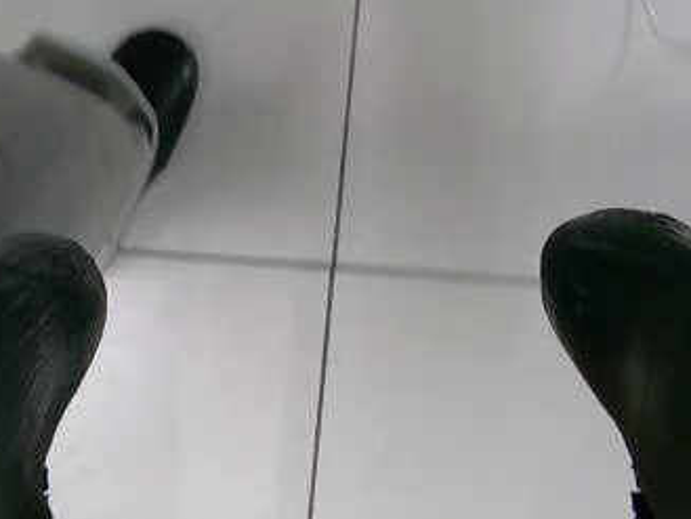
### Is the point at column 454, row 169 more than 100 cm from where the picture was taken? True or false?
false

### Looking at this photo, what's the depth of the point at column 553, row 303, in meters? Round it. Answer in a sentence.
The point at column 553, row 303 is at a depth of 0.11 m.

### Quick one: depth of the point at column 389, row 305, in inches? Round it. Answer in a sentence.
The point at column 389, row 305 is at a depth of 25 in.

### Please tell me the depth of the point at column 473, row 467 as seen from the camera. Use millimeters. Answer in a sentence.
From the viewpoint of this photo, the point at column 473, row 467 is 671 mm away.

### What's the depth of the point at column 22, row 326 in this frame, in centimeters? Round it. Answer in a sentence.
In this image, the depth of the point at column 22, row 326 is roughly 8 cm.

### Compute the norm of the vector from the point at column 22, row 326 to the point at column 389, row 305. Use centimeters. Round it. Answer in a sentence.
The distance from the point at column 22, row 326 to the point at column 389, row 305 is 57 cm.

